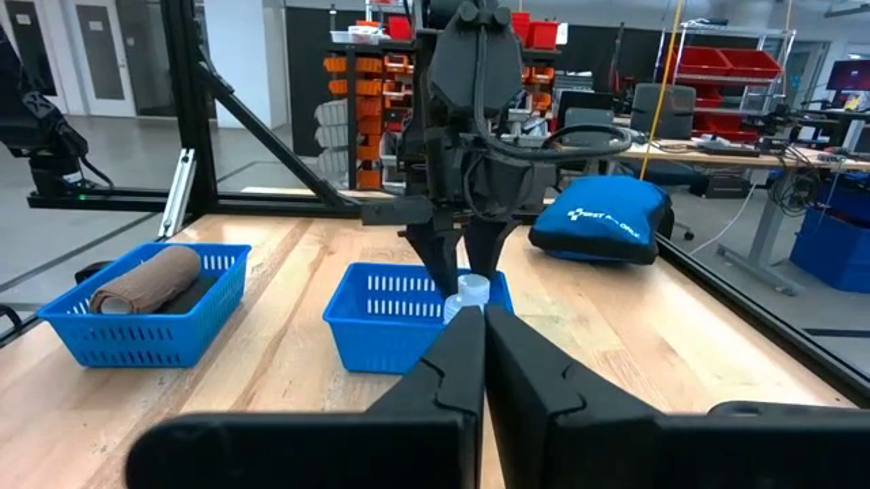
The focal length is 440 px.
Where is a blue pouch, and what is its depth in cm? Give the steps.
Pixel: (596, 226)
Endpoints: (541, 214), (659, 222)
Span in pixels = sqrt((659 - 541)^2 + (222 - 214)^2) = 118 px
Real span ≈ 16.4 cm
Distance from the camera = focal length * real span / span in pixels = 440 * 16.4 / 118 = 61.2 cm
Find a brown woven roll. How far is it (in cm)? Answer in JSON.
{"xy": [137, 292], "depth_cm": 33.9}
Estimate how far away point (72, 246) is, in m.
2.580
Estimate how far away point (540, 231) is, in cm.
61.5
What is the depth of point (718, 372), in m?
0.392
